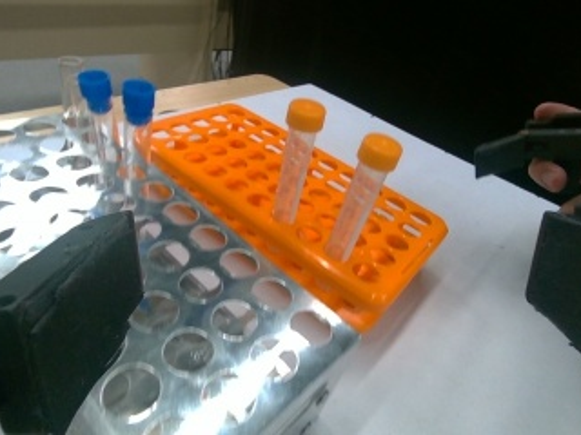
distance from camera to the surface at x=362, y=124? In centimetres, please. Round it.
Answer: 55 centimetres
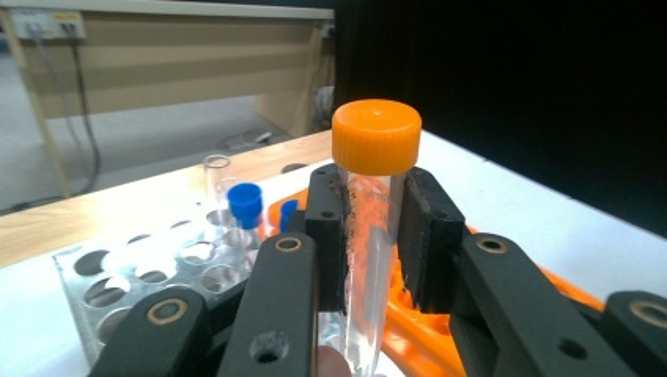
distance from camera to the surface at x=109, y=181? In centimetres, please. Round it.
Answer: 149 centimetres
